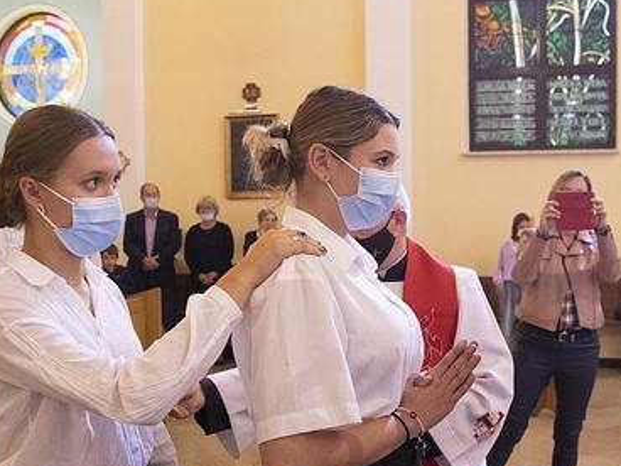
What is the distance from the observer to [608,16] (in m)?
8.41

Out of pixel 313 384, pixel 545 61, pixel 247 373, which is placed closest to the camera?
pixel 313 384

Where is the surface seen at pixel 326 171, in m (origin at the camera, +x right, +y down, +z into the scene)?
(0.03, -0.13, 1.77)

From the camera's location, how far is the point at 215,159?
31.8ft

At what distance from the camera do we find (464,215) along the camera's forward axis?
895 cm

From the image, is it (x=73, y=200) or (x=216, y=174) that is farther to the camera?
(x=216, y=174)

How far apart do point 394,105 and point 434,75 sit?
0.58 metres

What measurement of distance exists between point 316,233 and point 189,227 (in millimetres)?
8149

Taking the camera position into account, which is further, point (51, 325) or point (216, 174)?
point (216, 174)

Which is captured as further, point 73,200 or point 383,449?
point 73,200

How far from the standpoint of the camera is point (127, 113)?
9.74 meters

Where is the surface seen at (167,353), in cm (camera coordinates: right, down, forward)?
(-26, 22, 157)

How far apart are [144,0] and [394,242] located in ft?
26.3

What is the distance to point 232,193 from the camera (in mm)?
9614

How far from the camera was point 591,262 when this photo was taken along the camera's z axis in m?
4.12

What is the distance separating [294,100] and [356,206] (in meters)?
7.77

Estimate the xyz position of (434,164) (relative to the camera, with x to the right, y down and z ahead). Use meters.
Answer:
(1.31, -0.72, 9.03)

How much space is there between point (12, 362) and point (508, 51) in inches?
310

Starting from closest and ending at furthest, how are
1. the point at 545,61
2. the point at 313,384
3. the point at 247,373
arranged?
1. the point at 313,384
2. the point at 247,373
3. the point at 545,61

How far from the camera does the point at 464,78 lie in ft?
29.1

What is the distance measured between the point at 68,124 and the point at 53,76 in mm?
12794

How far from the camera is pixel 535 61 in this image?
28.4 ft

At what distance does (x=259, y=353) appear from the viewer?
1.52 m
